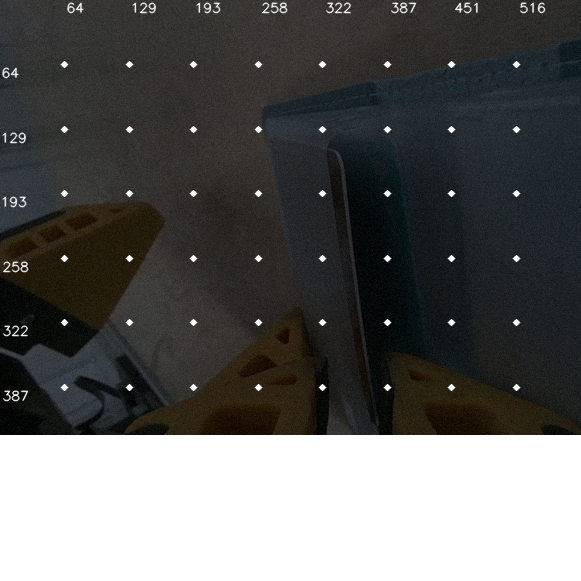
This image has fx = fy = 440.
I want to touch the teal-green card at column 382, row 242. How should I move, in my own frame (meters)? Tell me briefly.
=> Estimate: 0.006 m right, 0.021 m up and 0.021 m forward.
